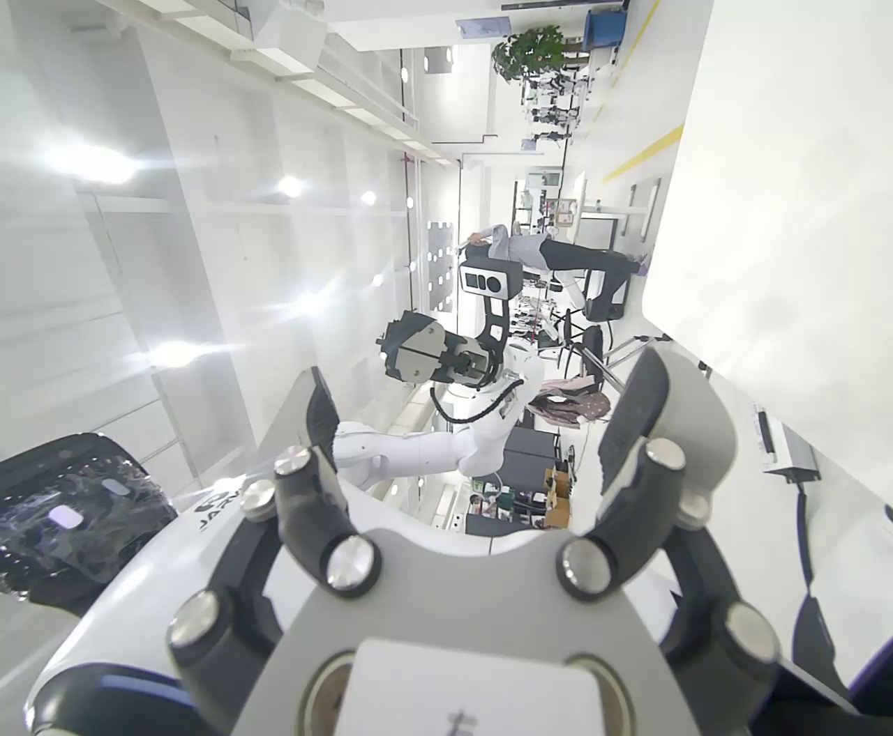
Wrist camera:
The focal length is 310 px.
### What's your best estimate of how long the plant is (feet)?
Approximately 4 ft.

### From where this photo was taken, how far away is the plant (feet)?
Approximately 15 ft.

